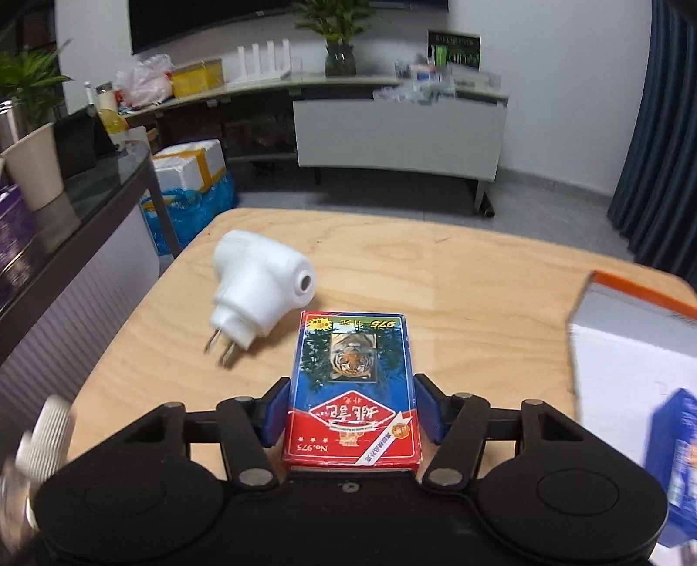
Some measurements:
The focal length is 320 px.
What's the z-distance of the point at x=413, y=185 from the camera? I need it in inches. I'd estimate 48.0 in.
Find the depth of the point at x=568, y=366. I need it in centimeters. Approximately 17.6 cm.
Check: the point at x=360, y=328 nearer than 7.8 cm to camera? nope
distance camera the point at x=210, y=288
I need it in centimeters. About 23.8 cm from the camera.
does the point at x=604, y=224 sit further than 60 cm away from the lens yep
